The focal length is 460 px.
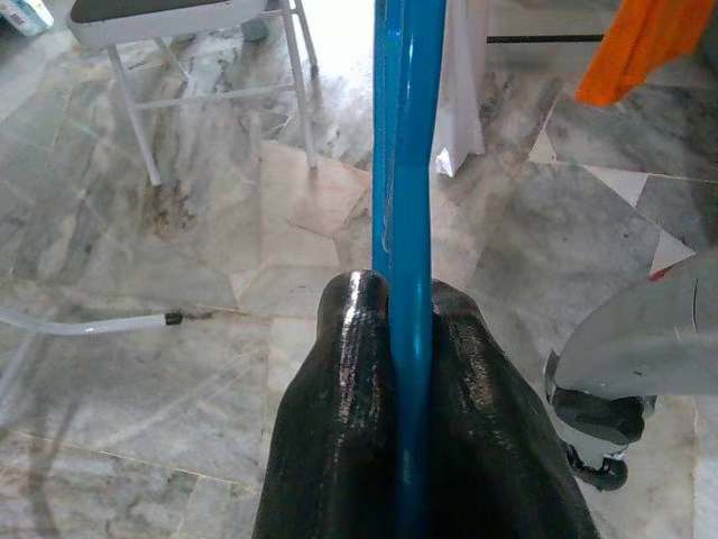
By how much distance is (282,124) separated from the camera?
1.19 meters

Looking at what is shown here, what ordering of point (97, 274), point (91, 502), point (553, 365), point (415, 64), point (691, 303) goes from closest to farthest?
point (415, 64) → point (691, 303) → point (553, 365) → point (91, 502) → point (97, 274)

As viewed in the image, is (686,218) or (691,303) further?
(686,218)

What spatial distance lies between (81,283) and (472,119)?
91.8 centimetres

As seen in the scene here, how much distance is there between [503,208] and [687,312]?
734 mm

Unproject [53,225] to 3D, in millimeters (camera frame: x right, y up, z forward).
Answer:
(-747, 101, 1089)

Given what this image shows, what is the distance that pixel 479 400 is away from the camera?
0.06m

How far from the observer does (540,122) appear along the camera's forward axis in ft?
3.58

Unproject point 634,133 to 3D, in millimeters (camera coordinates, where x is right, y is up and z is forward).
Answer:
(606, 301, 1021)

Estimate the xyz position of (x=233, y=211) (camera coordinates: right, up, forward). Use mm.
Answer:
(-300, 128, 1049)

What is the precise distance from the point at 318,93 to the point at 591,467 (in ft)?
3.51

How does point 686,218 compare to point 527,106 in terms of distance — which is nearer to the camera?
point 686,218

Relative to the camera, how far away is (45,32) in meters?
1.56

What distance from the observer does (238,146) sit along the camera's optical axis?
116.2cm

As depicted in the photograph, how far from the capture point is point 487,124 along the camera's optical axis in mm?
1111

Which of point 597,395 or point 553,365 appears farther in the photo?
point 553,365

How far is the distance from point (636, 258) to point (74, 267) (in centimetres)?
117.8

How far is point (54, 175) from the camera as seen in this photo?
46.29 inches

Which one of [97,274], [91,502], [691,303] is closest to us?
[691,303]

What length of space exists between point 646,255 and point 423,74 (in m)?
0.95

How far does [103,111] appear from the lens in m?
1.29

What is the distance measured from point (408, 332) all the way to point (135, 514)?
2.904ft

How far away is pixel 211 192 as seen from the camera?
1086 mm
